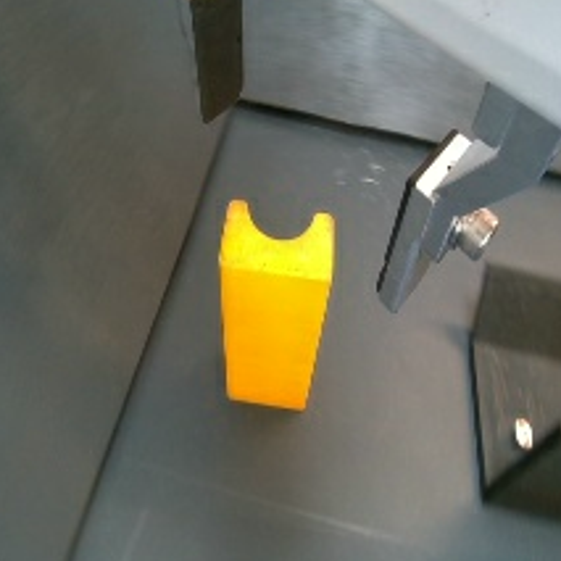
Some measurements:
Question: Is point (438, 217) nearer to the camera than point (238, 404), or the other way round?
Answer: point (438, 217)

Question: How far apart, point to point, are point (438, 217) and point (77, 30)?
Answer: 24.8 cm

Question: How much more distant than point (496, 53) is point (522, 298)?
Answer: 20.0 cm

